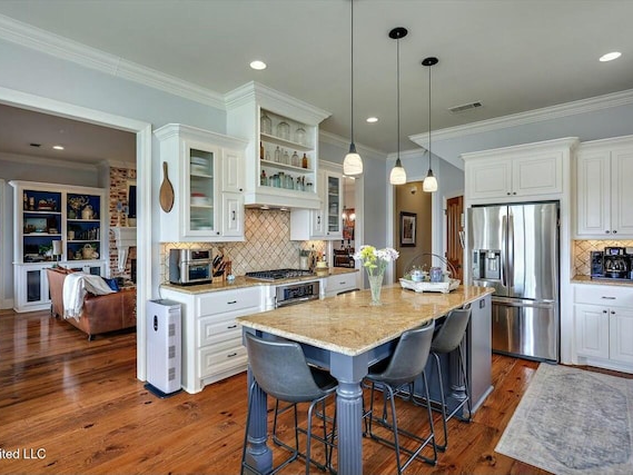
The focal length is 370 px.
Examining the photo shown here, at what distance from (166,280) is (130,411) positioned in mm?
1184

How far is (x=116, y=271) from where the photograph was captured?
290 inches

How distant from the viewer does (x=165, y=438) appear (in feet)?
8.06

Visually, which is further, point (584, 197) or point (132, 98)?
point (584, 197)

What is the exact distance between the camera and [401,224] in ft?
24.1

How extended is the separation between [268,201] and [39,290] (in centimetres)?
549

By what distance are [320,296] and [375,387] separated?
140 centimetres

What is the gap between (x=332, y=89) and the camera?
149 inches

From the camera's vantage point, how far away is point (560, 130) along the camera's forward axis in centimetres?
444

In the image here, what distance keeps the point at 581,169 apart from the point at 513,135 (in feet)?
3.14

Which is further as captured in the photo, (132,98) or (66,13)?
(132,98)

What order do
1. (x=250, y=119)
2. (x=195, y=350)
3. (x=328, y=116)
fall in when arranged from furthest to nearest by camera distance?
(x=328, y=116) > (x=250, y=119) > (x=195, y=350)

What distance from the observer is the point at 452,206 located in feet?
19.1

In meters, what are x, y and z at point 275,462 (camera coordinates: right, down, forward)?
(-0.25, 1.36, 2.22)

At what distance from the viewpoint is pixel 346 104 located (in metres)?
4.19

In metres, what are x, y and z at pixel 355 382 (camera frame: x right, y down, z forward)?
(0.17, 0.64, 1.64)

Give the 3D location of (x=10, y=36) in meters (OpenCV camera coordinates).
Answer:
(-2.20, -1.45, 2.58)

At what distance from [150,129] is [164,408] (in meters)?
2.44

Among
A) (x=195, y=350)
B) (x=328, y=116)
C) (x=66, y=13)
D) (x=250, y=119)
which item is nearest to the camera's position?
(x=66, y=13)

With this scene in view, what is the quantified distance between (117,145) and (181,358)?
4128mm

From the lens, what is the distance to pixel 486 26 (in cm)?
269

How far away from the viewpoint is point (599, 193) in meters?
3.97

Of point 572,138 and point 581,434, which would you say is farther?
point 572,138
